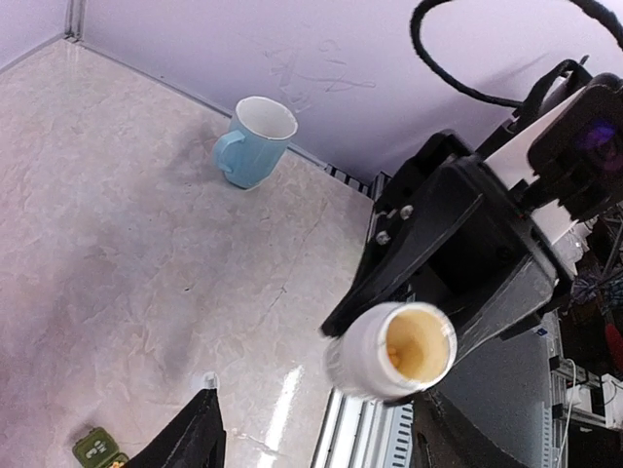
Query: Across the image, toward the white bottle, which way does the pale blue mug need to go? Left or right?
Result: right
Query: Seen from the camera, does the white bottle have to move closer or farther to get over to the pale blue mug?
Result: farther
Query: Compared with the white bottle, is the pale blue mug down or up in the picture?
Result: up
